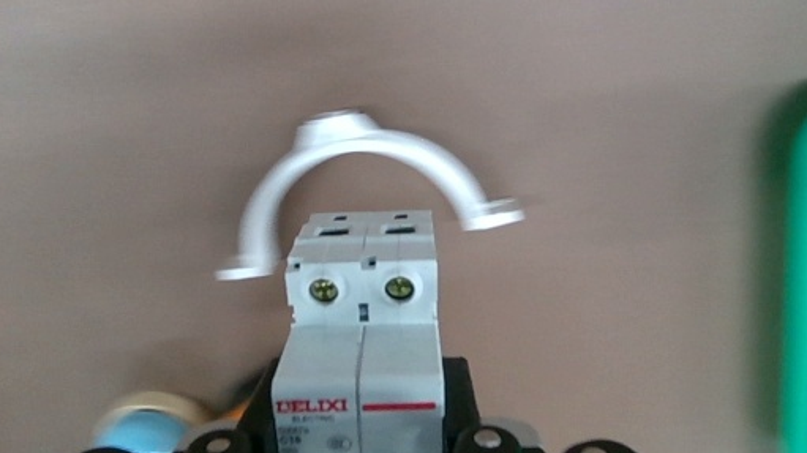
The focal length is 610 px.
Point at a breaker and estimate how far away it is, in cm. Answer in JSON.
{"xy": [357, 392], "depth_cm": 12.6}
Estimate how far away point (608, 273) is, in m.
0.331
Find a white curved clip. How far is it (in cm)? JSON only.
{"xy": [335, 133], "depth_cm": 29.5}
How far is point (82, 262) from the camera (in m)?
0.338
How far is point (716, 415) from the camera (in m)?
0.359
